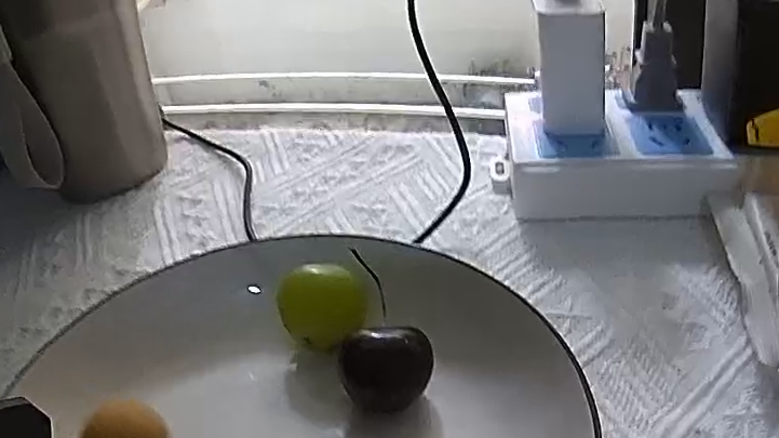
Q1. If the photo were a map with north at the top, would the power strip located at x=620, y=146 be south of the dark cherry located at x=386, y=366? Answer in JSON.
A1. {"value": "no"}

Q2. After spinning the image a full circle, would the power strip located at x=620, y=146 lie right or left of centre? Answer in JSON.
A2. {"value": "right"}

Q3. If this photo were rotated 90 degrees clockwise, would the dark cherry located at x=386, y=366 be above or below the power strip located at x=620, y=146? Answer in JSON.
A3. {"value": "above"}

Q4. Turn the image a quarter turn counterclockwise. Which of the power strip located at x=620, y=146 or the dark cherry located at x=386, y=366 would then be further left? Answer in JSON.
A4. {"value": "the power strip"}

